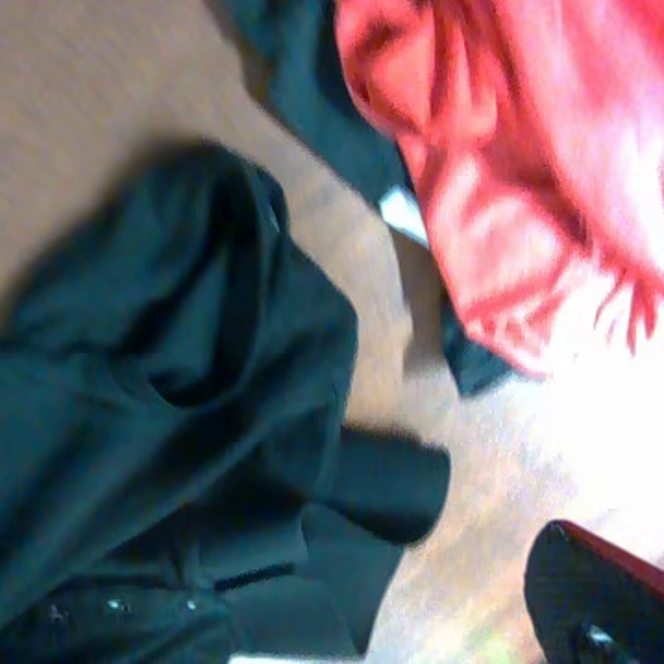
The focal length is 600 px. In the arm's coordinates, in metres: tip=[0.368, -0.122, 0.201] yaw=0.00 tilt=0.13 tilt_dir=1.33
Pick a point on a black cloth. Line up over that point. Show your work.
Black cloth: pixel (285, 24)
Going straight down, the gripper lands at: (240, 287)
Gap right in the image ≈ 0.019 m
Gap up in the image ≈ 0.107 m
Image right, in the arm's axes = (cos(yaw), sin(yaw)) = (cos(0.00), sin(0.00)) = (1.000, 0.000)
Image up, in the arm's axes = (-sin(yaw), cos(yaw)) = (0.000, 1.000)
Move = gap right × image right + gap up × image up = 0.019 × (1.000, 0.000) + 0.107 × (0.000, 1.000) = (0.019, 0.107) m
Goal = tip + move = (0.368, -0.122) + (0.019, 0.107) = (0.387, -0.015) m
Length of the move = √(0.019² + 0.107²) = 0.109 m
Lined up already (within 0.02 m)? 0.109 ≥ 0.02, so no
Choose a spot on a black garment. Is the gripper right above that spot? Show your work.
Black garment: pixel (167, 498)
Going straight down, the gripper lands at: (240, 287)
Gap right in the image ≈ -0.038 m
Gap up in the image ≈ -0.114 m
Image right, in the arm's axes = (cos(yaw), sin(yaw)) = (cos(0.00), sin(0.00)) = (1.000, 0.000)
Image up, in the arm's axes = (-sin(yaw), cos(yaw)) = (0.000, 1.000)
Move = gap right × image right + gap up × image up = -0.038 × (1.000, 0.000) + (-0.114) × (0.000, 1.000) = (-0.038, -0.114) m
Goal = tip + move = (0.368, -0.122) + (-0.038, -0.114) = (0.330, -0.236) m
Length of the move = √((-0.038)² + (-0.114)²) = 0.120 m
Lined up (within 0.02 m)? 0.120 ≥ 0.02, so no
